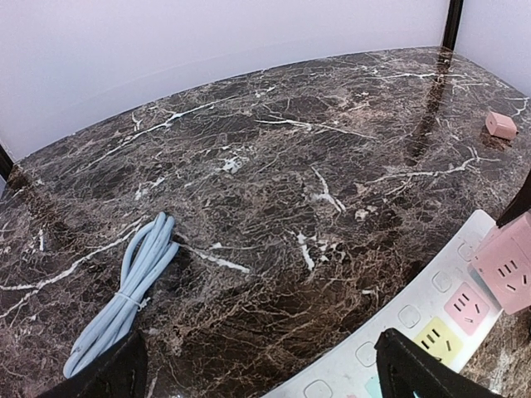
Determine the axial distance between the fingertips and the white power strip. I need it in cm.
5.9
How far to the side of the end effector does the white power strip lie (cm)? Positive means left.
-13.5
